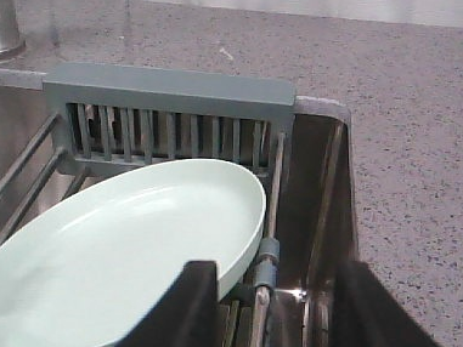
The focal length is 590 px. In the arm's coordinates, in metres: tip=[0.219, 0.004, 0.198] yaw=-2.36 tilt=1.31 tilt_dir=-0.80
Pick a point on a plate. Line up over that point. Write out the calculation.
Plate: at (123, 252)
Where the gripper would land: below the picture
Offset right in the picture ≈ -0.087 m
Offset up in the picture ≈ 0.199 m
Picture right, in the arm's axes = (cos(yaw), sin(yaw)) = (cos(-2.36), sin(-2.36)) = (-0.710, -0.704)
Picture up, in the arm's axes = (-sin(yaw), cos(yaw)) = (0.704, -0.710)
Move = offset right × picture right + offset up × picture up = -0.087 × (-0.710, -0.704) + 0.199 × (0.704, -0.710) = (0.202, -0.080) m
Target = tip + move = (0.219, 0.004) + (0.202, -0.080) = (0.421, -0.076) m
Length of the move = √(0.202² + (-0.080)²) = 0.217 m
Lined up before moving (within 0.02 m)? 0.217 ≥ 0.02, so no
